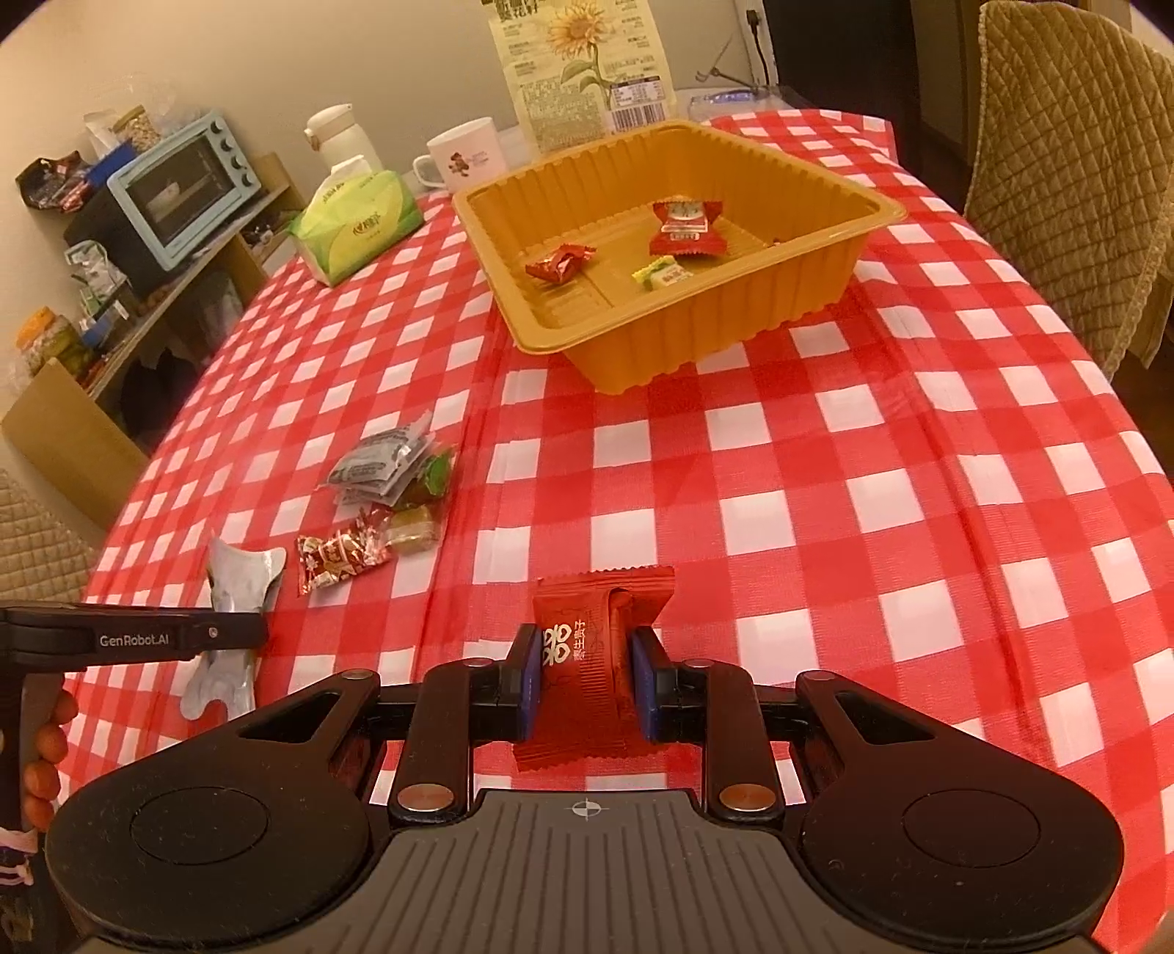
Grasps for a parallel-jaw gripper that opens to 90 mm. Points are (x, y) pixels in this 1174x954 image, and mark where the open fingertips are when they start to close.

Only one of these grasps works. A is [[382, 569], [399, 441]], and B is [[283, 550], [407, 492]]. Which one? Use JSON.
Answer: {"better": "A", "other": "finger_hits_object"}

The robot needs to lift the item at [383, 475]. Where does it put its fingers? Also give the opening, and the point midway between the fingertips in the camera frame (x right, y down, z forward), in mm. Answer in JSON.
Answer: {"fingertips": [[335, 522], [456, 423]], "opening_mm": 87, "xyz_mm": [-105, -19, 291]}

